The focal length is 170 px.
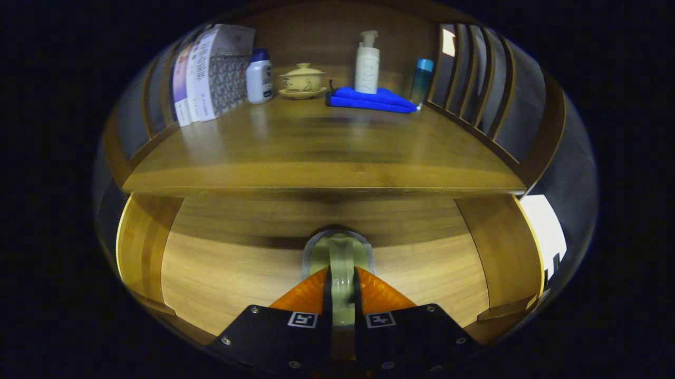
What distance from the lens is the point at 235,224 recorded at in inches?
7.45

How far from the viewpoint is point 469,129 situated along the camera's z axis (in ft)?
0.722

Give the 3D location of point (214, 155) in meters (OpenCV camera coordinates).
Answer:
(-0.119, -0.044, 0.124)

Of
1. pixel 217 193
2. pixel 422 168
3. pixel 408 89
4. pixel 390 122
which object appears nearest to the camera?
pixel 217 193

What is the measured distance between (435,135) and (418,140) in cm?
4.6

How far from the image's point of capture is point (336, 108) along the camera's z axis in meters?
0.217

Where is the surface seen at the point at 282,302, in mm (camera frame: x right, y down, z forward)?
(-35, 73, 80)

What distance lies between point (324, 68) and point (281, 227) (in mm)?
379

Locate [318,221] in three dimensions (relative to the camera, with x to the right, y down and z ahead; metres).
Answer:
(-0.029, 0.035, 0.205)

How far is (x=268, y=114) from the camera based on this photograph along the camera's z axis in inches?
7.66

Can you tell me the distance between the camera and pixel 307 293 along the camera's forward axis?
93 mm

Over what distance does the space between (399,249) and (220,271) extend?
217 millimetres

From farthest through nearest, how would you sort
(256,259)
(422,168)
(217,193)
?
(256,259) → (422,168) → (217,193)

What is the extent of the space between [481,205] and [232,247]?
1.117 ft

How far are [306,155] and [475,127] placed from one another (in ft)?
0.945

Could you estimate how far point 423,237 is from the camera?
0.199 metres

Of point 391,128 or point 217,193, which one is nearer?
point 217,193

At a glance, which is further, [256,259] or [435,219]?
[435,219]

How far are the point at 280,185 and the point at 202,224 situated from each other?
0.184m

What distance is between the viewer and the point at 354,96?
0.216 metres

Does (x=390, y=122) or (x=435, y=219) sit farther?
(x=435, y=219)

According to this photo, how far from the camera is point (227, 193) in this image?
10.0 cm

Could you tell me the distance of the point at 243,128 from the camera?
16.4 centimetres
